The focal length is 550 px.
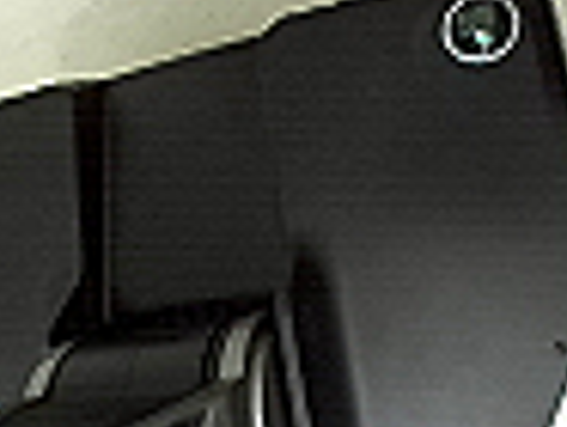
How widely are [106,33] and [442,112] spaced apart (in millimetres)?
596

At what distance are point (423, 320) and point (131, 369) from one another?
0.20 m

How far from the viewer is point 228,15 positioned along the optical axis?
768 millimetres

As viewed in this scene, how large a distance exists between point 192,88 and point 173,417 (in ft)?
1.06

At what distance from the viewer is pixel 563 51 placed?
38.8 centimetres

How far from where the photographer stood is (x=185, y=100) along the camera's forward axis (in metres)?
0.52

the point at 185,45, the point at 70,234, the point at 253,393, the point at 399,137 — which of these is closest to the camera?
the point at 253,393

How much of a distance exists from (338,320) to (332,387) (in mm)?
48

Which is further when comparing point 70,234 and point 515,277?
point 70,234

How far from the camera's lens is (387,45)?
0.42m

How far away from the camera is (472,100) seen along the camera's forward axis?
15.68 inches

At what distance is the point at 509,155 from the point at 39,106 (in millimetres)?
419

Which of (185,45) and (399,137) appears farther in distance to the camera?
(185,45)

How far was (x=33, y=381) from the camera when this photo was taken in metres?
0.40

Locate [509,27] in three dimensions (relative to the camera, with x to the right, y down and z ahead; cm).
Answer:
(16.3, -13.5, 38.9)

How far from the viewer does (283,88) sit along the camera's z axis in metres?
0.44

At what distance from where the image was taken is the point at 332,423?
0.40m

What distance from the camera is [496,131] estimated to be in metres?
0.39

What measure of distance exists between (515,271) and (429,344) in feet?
0.26

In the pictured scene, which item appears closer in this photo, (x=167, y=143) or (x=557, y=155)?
(x=557, y=155)

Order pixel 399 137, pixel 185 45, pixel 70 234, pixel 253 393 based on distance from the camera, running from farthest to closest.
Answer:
pixel 185 45 > pixel 70 234 > pixel 399 137 > pixel 253 393

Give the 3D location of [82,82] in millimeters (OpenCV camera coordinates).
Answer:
(-196, -128, 542)

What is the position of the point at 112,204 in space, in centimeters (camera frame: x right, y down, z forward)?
(-16.1, -0.9, 52.7)
